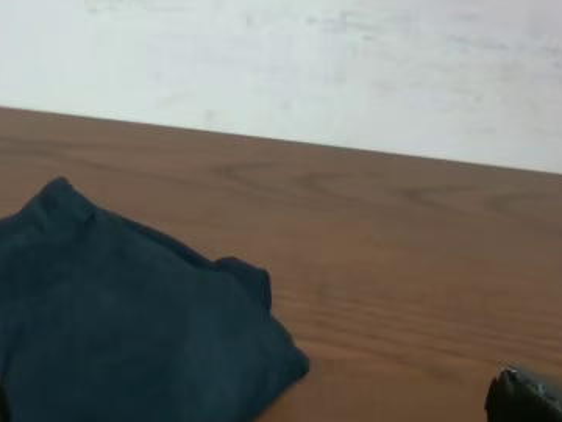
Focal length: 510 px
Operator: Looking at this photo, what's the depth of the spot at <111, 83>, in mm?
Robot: 580 mm
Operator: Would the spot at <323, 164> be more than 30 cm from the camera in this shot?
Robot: Yep
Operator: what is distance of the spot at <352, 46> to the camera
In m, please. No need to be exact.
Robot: 0.56 m
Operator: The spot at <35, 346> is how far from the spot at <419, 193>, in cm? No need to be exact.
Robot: 41 cm
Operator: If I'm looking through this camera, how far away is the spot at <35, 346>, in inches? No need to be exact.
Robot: 10 in
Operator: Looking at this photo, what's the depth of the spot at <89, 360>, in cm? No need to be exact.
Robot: 26 cm
